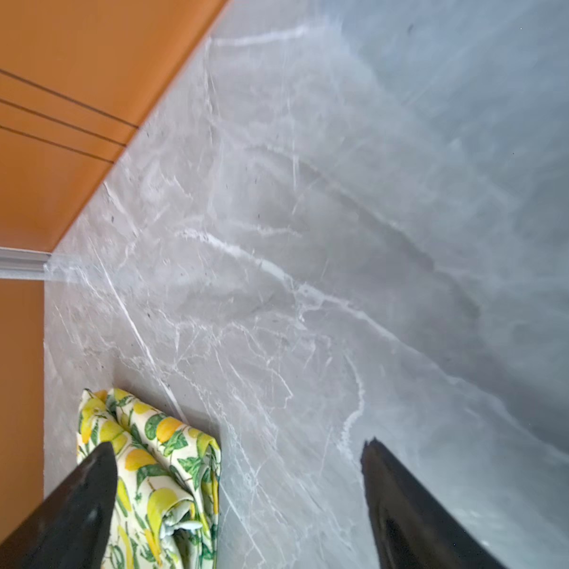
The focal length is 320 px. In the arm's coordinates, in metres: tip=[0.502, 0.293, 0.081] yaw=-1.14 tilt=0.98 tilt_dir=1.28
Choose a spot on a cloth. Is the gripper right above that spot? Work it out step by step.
Cloth: pixel (169, 457)
Spot straight below the gripper: (356, 415)
Gap right in the picture: about -0.126 m
Gap up in the picture: about -0.049 m
Picture right, in the arm's axes = (cos(yaw), sin(yaw)) = (cos(-1.14), sin(-1.14)) = (0.418, -0.909)
Picture up, in the arm's axes = (-sin(yaw), cos(yaw)) = (0.909, 0.418)
Move = gap right * picture right + gap up * picture up = -0.126 * (0.418, -0.909) + (-0.049) * (0.909, 0.418) = (-0.097, 0.094) m
Target = tip + move = (0.502, 0.293) + (-0.097, 0.094) = (0.405, 0.387) m
Length of the move = sqrt((-0.097)^2 + 0.094^2) = 0.135 m
Lined up (within 0.02 m)? 0.135 >= 0.02, so no
